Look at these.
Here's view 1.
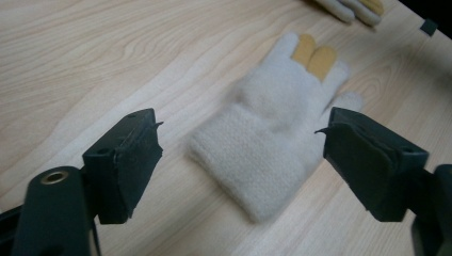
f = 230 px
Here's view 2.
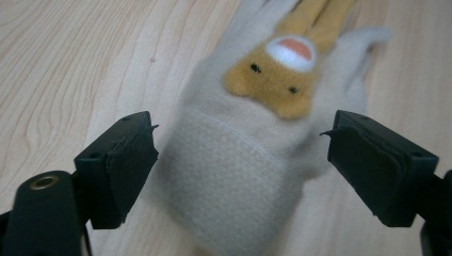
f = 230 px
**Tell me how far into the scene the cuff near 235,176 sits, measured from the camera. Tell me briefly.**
Maybe 10.1 cm.

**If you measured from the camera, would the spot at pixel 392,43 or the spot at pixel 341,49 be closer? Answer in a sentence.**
It's the spot at pixel 341,49.

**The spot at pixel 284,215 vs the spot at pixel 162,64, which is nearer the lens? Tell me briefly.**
The spot at pixel 284,215, by the look of it.

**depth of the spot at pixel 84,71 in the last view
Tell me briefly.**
Around 16.1 cm.

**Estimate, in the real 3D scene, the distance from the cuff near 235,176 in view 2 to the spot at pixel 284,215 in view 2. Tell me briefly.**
Best guess: 3.1 cm.

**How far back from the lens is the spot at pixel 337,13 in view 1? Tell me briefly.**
Around 30.1 cm.

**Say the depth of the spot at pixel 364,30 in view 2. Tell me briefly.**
15.1 cm.

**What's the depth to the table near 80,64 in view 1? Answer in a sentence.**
I'd say 17.4 cm.

